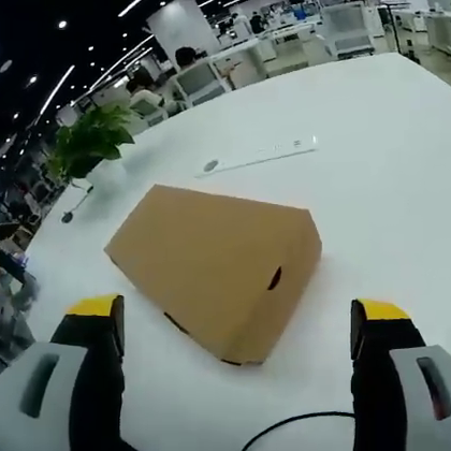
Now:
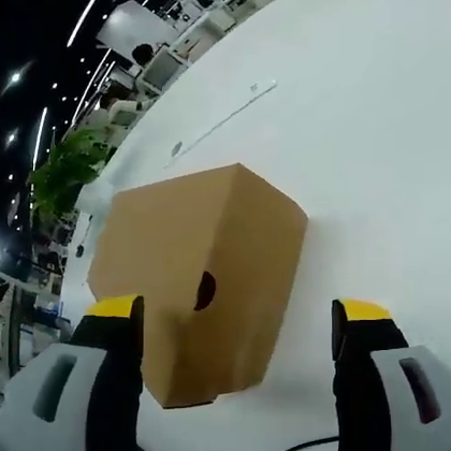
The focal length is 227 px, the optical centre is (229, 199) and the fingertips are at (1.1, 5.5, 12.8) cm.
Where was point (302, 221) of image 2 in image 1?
[319, 255]
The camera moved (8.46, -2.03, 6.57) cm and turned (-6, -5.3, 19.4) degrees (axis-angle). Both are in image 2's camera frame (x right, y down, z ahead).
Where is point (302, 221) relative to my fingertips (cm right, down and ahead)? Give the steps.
Match in image 1: (319, 255)
Lens distortion: too large to triangulate
Depth: about 17.9 cm
Right of the camera: about 6.0 cm
Down from the camera: about 1.8 cm
Offset = (right, down, depth) - fingertips = (6.0, 1.8, 17.9) - (1.1, 5.5, 12.8) = (4.9, -3.7, 5.1) cm
Between the fingers? no
